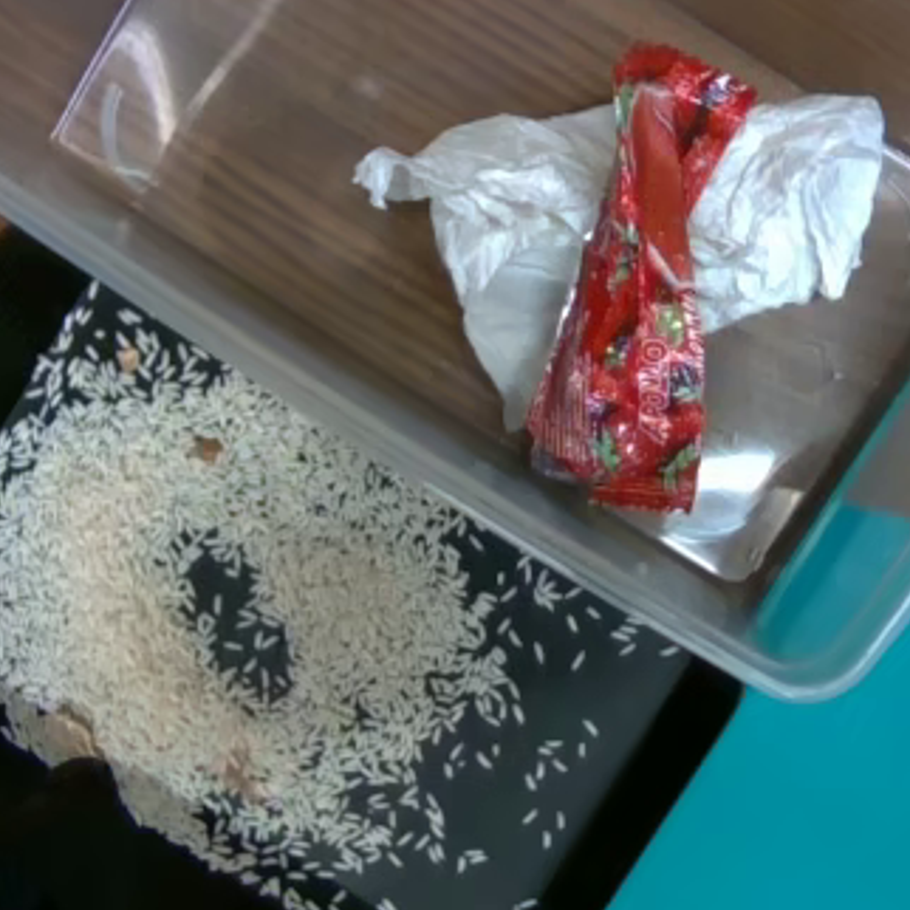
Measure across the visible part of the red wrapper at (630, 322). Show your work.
Real size ≈ 13.3 cm
Edge pixels: (604, 500), (672, 48)
Size in the image = √((672 − 604)² + (500 − 48)²) = 457 px
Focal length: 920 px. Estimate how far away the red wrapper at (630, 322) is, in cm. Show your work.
Distance = focal length × real size ÷ size in the image = 920 × 13.3 ÷ 457 = 26.8 cm
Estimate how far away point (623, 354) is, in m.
0.26
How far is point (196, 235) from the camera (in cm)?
31.6
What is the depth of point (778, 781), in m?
0.32
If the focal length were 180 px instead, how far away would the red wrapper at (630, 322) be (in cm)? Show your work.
Distance = focal length × real size ÷ size in the image = 180 × 13.3 ÷ 457 = 5.2 cm
